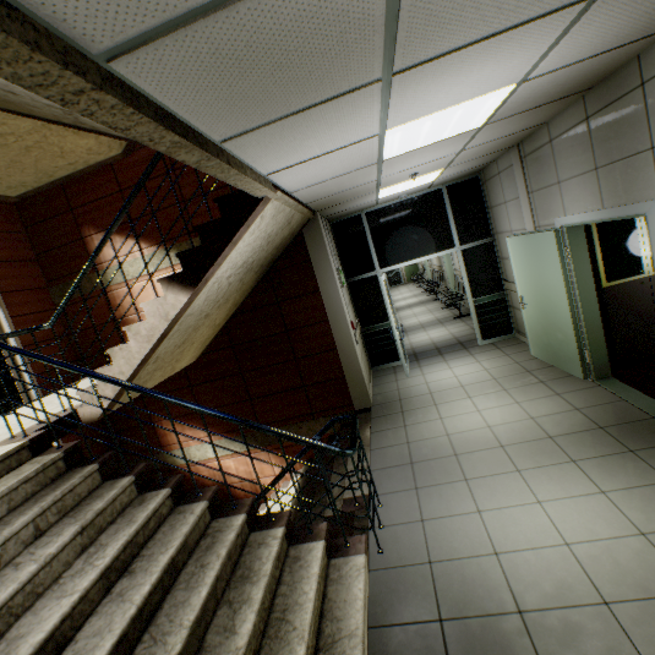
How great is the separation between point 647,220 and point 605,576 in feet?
9.29

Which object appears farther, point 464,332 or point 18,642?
point 464,332

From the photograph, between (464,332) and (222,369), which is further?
(464,332)

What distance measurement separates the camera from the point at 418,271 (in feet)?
77.6

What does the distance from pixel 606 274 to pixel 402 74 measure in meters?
4.55

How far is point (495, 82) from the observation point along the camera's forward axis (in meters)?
2.70

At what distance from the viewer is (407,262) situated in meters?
8.01

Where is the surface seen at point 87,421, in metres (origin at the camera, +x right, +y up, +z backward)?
(-2.64, -1.04, -4.17)

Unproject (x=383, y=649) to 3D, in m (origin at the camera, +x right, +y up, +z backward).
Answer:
(0.36, -2.08, -2.53)

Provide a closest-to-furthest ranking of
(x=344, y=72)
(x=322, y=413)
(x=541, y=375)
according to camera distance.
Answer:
(x=344, y=72) < (x=541, y=375) < (x=322, y=413)

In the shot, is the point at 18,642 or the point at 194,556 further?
the point at 194,556

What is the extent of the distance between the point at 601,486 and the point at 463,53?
3495 millimetres

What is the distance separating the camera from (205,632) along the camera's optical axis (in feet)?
7.73

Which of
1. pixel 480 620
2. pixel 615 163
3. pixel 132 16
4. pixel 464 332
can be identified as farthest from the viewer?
pixel 464 332

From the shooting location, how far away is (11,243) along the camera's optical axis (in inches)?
250

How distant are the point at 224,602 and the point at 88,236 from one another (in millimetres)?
6314

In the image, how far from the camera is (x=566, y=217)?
4829mm

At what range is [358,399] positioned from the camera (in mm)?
6588

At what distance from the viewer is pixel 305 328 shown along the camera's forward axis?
649 centimetres

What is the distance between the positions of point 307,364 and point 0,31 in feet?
19.3

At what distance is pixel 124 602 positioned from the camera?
2293 mm

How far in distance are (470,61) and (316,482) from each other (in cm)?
522

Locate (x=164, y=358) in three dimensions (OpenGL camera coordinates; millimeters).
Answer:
(-2005, -376, -4703)
